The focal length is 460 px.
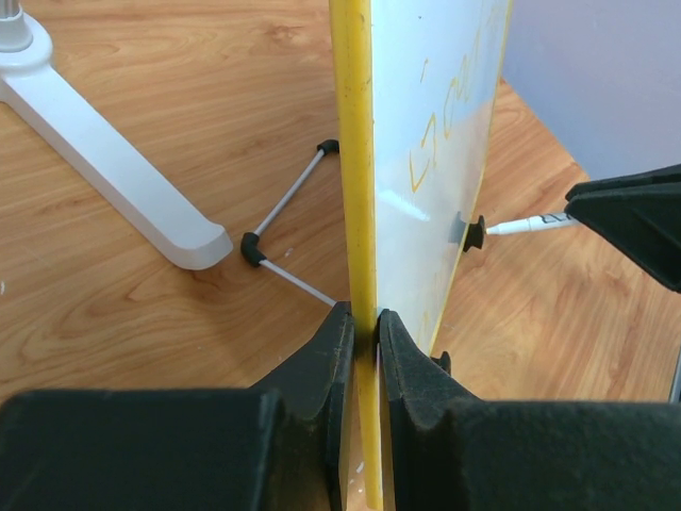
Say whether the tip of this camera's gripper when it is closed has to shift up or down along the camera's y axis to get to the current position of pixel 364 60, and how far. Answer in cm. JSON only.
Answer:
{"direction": "up", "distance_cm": 5.6}

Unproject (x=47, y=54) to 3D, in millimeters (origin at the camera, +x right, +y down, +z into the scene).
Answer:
(-179, -123, 291)

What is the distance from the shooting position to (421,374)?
0.088 m

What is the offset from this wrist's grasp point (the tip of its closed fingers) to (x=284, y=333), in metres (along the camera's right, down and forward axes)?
(-0.044, 0.031, 0.152)

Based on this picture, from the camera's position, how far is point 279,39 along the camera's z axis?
459 mm

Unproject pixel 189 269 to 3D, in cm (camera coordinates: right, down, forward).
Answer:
(-9.3, 0.9, 29.0)

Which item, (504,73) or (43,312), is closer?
(43,312)

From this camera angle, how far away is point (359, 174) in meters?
0.098

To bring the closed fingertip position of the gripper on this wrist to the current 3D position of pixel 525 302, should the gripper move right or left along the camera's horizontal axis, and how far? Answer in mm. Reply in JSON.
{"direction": "right", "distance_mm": 171}

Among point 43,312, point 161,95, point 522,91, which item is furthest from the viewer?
point 522,91

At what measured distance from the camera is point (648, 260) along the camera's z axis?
260 millimetres

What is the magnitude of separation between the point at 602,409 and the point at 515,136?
0.634m

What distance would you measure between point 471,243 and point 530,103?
450 millimetres

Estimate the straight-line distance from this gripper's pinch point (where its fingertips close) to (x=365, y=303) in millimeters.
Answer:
27

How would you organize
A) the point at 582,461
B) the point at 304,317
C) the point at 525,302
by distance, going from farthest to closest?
1. the point at 525,302
2. the point at 304,317
3. the point at 582,461

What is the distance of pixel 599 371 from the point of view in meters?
0.439

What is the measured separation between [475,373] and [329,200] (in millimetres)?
183

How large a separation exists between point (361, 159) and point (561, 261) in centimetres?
47.8

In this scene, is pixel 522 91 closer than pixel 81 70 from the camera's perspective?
No

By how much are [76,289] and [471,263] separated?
0.317 meters

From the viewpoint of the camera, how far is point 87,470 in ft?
0.103

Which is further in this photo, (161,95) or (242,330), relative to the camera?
(161,95)

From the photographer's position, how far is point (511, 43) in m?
0.725

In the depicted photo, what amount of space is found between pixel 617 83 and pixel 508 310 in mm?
460

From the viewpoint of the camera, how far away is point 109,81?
0.337 m

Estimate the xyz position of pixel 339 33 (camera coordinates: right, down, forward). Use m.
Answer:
(0.000, -0.040, 0.082)

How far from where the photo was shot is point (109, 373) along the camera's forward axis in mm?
243
